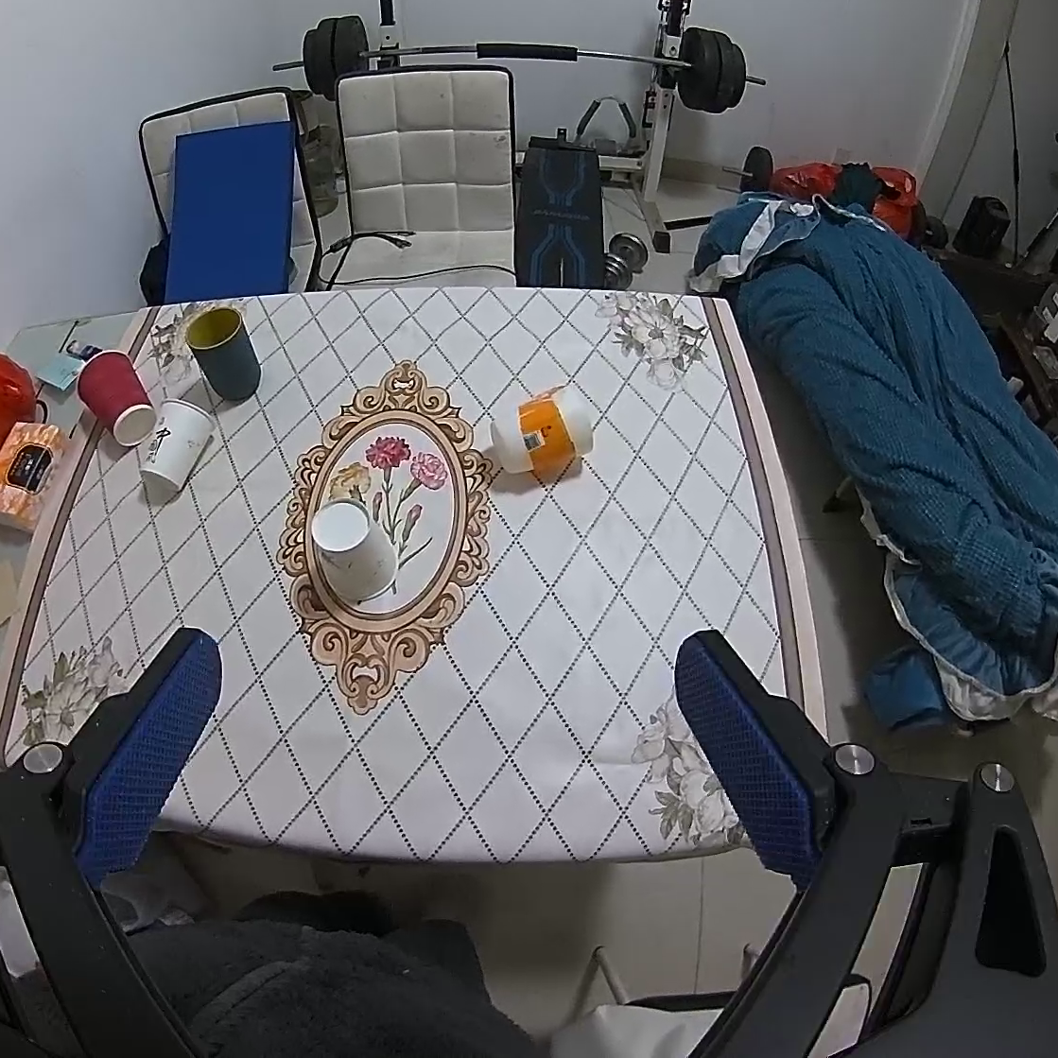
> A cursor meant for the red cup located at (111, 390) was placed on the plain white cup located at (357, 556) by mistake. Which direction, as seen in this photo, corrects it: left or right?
left
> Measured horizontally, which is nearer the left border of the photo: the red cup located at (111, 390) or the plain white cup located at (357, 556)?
the red cup
